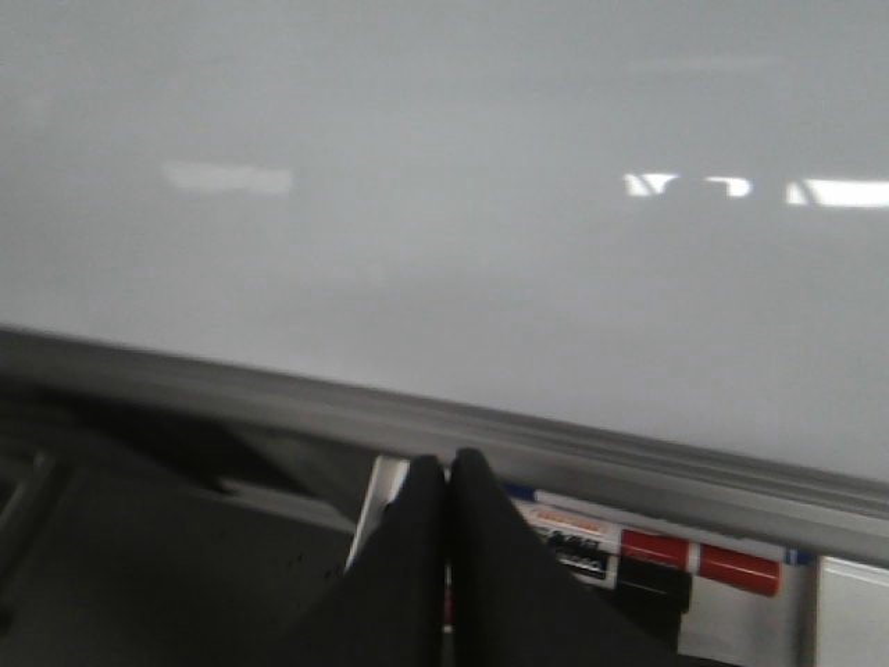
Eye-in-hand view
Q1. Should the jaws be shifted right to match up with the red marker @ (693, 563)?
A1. Yes

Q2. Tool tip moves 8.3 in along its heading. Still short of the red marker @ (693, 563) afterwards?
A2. No

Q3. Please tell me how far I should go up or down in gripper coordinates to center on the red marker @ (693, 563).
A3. 5.2 in down

